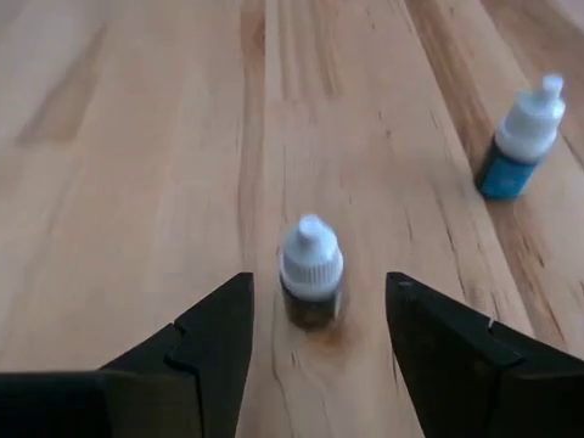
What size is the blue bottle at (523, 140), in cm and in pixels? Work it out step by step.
True size ≈ 4.9 cm
Endpoints: (488, 199), (560, 78)
Apparent size = sqrt((560 - 488)^2 + (199 - 78)^2) = 141 px
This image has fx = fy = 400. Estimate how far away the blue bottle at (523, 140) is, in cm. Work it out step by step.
Depth = focal length * true size / apparent size = 400 * 4.9 / 141 = 13.9 cm
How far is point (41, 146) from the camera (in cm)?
19.2
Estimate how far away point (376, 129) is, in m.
0.183
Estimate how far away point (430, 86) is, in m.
0.198
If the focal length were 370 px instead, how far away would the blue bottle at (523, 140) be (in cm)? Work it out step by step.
Depth = focal length * true size / apparent size = 370 * 4.9 / 141 = 12.9 cm
